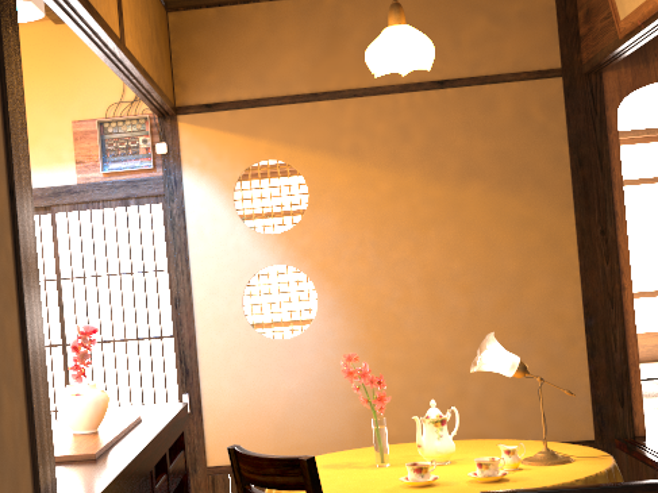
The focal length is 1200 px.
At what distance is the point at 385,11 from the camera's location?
6.81 meters

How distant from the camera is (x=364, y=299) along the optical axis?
6.77 meters

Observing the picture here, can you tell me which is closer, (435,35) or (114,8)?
(114,8)

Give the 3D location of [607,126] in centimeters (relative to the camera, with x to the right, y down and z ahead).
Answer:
(151, -66, 681)

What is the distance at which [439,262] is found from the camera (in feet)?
22.2

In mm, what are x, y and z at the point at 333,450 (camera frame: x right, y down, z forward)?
(20, 1144, 6748)

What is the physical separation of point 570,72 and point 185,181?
2206mm

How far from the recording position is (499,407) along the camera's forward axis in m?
6.77

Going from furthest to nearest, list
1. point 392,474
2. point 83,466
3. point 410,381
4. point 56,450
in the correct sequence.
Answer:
point 410,381 → point 392,474 → point 56,450 → point 83,466

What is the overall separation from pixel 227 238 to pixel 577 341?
201 centimetres

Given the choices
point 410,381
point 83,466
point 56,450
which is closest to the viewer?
point 83,466

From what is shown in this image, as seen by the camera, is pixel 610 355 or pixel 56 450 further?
pixel 610 355

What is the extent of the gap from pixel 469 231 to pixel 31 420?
14.1ft

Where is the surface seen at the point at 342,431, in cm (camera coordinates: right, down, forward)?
(7, 104, 675)

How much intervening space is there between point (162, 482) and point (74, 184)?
2.87m

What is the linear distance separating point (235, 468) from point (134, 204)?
3.25 m

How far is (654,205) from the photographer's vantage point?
1531 centimetres

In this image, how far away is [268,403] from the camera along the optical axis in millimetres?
6746

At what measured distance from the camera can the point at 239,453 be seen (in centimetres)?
370

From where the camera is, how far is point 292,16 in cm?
680

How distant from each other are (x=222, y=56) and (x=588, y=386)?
2737mm

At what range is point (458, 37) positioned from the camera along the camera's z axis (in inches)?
268

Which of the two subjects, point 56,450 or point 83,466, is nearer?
point 83,466
